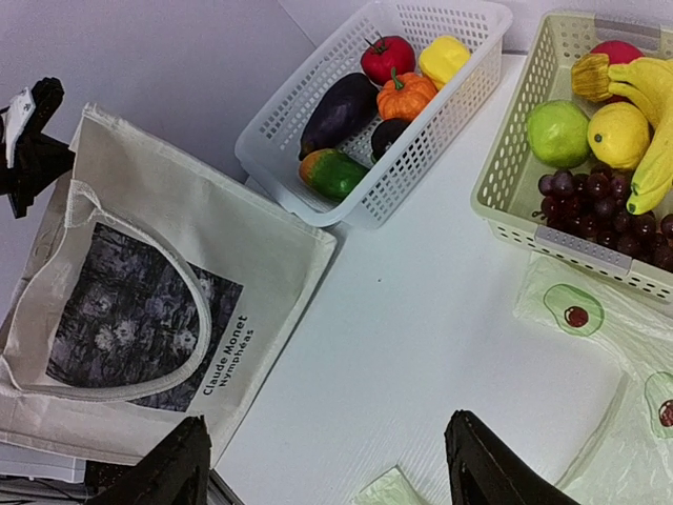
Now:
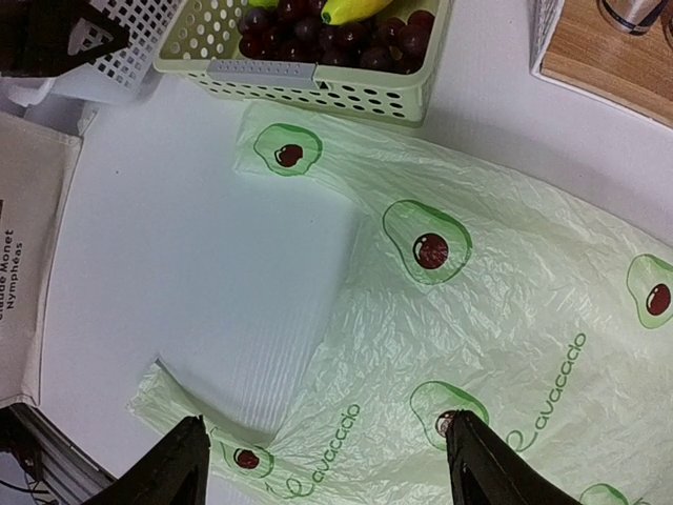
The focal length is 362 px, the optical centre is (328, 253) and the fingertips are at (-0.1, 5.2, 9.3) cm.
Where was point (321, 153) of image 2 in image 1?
[603, 320]
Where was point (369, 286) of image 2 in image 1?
[625, 437]
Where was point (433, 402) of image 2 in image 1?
out of view
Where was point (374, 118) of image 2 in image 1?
[641, 294]
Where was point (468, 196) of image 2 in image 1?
out of view
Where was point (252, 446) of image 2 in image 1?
out of view
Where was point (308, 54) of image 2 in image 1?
[604, 231]
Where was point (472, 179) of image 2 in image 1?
out of view
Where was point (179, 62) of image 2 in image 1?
[495, 212]
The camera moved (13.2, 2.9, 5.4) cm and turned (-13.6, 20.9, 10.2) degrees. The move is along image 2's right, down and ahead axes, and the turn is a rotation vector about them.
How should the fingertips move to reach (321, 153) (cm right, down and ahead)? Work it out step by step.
In image 1: (603, 320)
Lens distortion: too large to triangulate
Depth by eye ≈ 24.6 cm
Right of the camera ≈ -0.5 cm
Down from the camera ≈ -7.0 cm
Offset = (right, down, depth) − fingertips = (-0.5, -7.0, 24.6) − (-0.1, 5.2, 9.3) = (-0.4, -12.2, 15.3) cm
If I closed now, would that point be between the fingertips? no
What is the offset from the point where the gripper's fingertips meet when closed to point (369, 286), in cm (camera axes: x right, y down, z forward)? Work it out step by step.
In image 1: (625, 437)
Lens distortion: too large to triangulate
Depth by eye ≈ 24.6 cm
Right of the camera = (x − centre x) × depth ÷ focal length = (369 − 328) × 24.6 ÷ 362 = 2.8 cm
Down from the camera = (y − centre y) × depth ÷ focal length = (286 − 253) × 24.6 ÷ 362 = 2.2 cm
Offset = (right, down, depth) − fingertips = (2.8, 2.2, 24.6) − (-0.1, 5.2, 9.3) = (2.9, -3.0, 15.3) cm
If I closed now, would that point be between the fingertips? no
